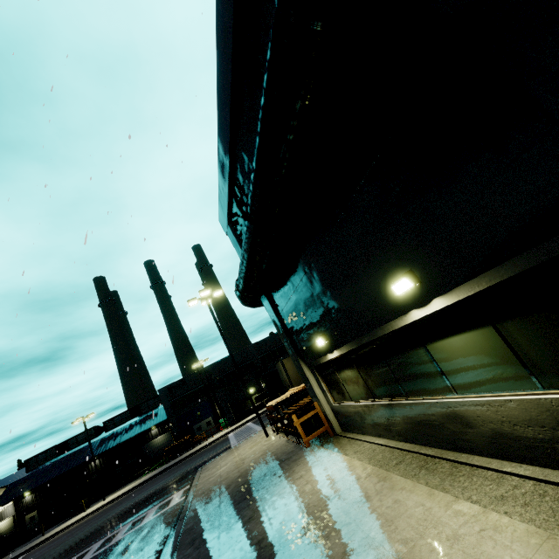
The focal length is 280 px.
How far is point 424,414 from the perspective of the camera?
5.79 m

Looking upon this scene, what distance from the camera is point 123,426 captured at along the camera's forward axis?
4828cm

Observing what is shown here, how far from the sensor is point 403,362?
5.97 m

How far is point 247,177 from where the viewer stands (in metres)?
9.59

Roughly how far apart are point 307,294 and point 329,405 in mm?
4803

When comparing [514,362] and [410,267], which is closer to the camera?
[514,362]

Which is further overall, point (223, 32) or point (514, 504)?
point (223, 32)

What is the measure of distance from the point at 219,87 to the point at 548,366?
977cm

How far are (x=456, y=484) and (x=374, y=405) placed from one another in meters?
2.95

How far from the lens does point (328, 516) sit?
538 cm

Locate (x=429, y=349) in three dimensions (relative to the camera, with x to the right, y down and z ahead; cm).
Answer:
(278, 130, 519)

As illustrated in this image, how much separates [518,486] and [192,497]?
42.2 feet

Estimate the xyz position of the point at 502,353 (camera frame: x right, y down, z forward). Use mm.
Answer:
(3164, 1046, 3963)

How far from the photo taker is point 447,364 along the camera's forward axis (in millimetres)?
4930

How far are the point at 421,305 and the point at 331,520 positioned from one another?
14.2 feet

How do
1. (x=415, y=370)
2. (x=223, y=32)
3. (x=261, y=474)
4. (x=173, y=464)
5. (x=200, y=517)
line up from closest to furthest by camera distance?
(x=415, y=370)
(x=223, y=32)
(x=200, y=517)
(x=261, y=474)
(x=173, y=464)

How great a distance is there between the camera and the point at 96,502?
3788 cm

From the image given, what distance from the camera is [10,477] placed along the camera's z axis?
48969 mm

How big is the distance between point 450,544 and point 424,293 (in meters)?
3.27

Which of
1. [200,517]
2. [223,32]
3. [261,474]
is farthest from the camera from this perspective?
[261,474]

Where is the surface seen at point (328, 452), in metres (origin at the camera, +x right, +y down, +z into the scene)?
(1.55, 5.42, 8.79)

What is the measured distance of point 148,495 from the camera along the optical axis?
69.1 ft

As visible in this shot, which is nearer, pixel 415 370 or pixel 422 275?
pixel 422 275
